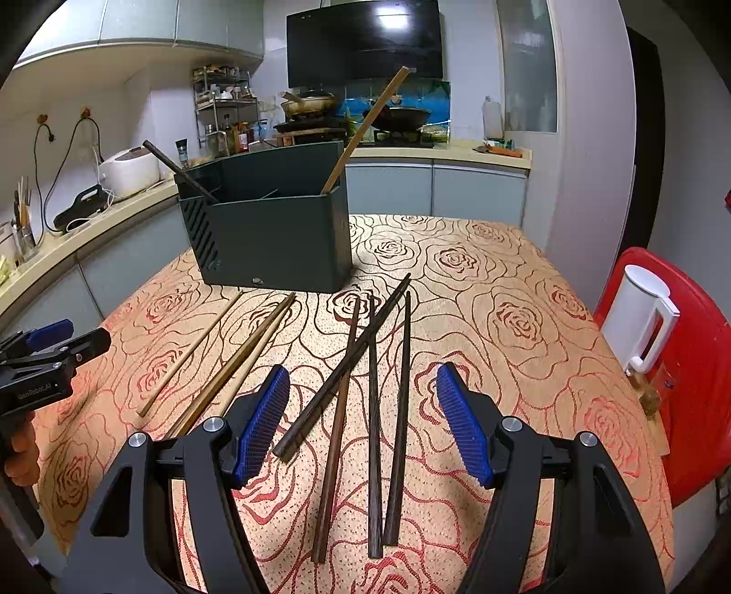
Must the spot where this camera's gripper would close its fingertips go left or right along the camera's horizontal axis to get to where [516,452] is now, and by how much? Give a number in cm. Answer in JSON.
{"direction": "right", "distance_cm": 4.1}

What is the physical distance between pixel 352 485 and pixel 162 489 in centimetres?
11.7

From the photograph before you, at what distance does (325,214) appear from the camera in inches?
10.46

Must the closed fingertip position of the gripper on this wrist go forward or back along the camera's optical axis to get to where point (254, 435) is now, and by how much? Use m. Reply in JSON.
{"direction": "back", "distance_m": 0.055}

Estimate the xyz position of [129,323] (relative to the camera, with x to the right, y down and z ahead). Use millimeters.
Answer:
(-317, 32, 282)

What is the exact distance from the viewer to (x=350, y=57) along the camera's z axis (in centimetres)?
106.7

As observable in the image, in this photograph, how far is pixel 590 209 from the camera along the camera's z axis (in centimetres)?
63.6

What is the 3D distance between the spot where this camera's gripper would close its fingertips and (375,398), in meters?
0.073

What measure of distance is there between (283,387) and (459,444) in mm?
71

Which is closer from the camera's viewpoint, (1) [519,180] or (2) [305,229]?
(2) [305,229]

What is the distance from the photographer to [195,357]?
236 millimetres

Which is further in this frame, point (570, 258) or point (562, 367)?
point (570, 258)

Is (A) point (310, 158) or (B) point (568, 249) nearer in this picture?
(A) point (310, 158)

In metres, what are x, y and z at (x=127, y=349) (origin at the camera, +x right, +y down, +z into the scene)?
(-0.278, 0.058, 0.241)

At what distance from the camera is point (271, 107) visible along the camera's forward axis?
138.6 centimetres

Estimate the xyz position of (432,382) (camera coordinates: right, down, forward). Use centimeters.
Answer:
(5.4, 6.4, 20.7)

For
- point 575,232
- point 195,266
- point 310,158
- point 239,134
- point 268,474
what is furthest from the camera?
point 239,134

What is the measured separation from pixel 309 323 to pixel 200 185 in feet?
0.682

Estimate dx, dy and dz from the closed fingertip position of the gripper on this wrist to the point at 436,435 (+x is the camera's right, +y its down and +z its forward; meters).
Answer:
(0.048, 0.054, 0.039)

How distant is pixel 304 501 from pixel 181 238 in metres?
0.955

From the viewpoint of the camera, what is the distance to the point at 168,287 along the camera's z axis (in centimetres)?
35.7

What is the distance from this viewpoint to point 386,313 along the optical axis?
27.7 centimetres

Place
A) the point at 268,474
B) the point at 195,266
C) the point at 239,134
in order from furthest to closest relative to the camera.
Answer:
the point at 239,134, the point at 195,266, the point at 268,474

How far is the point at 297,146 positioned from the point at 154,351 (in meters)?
0.272

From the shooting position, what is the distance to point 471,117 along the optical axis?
1.223m

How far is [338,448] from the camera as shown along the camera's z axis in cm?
16.1

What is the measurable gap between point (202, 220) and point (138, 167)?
3.104 feet
